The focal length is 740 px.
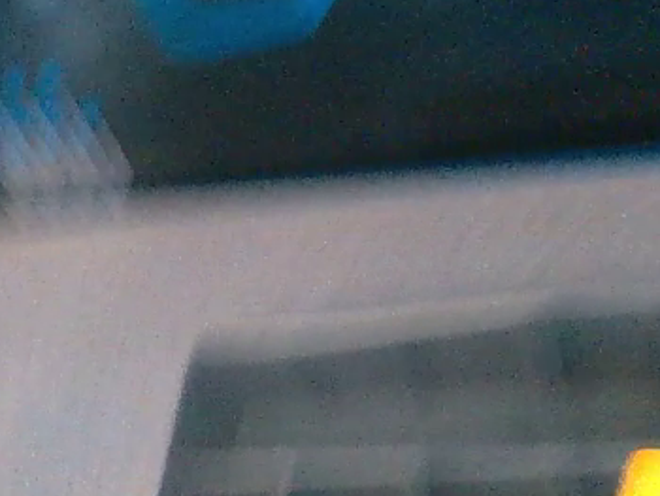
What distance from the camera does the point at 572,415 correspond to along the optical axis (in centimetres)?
39.1

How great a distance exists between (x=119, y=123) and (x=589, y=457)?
0.441 m

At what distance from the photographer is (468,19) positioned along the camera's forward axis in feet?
1.621

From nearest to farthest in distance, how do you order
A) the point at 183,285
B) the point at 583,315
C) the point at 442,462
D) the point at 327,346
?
1. the point at 442,462
2. the point at 583,315
3. the point at 327,346
4. the point at 183,285

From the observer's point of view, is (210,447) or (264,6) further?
(264,6)

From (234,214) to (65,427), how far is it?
0.707 ft

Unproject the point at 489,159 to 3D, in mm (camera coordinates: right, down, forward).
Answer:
(120, -69, 581)

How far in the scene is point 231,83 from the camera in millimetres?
560

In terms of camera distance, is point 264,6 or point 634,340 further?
point 264,6

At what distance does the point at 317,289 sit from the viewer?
534 millimetres

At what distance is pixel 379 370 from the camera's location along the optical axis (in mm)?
415

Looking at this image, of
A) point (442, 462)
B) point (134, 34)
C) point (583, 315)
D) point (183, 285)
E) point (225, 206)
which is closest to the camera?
point (442, 462)

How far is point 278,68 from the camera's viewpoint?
0.544 metres

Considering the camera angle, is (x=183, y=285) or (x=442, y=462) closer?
(x=442, y=462)

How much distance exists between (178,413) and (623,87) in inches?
14.35

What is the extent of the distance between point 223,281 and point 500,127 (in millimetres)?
236

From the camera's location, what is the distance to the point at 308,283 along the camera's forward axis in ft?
1.772

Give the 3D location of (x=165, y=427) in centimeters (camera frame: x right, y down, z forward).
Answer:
(-11.0, 11.9, 48.7)

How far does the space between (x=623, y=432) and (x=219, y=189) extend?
1.274 ft

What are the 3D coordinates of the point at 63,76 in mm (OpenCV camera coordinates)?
(-217, -140, 576)

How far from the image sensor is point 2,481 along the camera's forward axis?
1.607 feet

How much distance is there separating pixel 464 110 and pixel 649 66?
0.399 ft

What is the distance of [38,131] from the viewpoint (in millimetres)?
626
